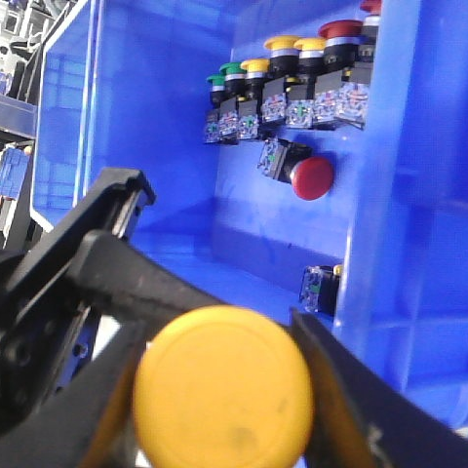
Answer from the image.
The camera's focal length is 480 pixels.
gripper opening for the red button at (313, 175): 0.037 meters
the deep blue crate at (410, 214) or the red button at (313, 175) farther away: the red button
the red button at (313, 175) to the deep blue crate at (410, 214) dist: 0.245 meters
